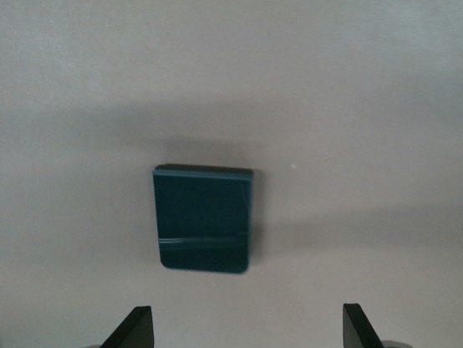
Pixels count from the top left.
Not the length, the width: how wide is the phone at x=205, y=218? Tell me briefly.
About 7.0 centimeters, judging by the image.

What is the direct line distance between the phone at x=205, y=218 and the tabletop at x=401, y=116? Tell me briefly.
The distance is about 15.6 centimeters.

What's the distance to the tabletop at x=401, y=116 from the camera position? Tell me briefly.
About 22.0 centimeters from the camera.

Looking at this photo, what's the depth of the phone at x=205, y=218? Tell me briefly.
Roughly 23.8 centimeters.

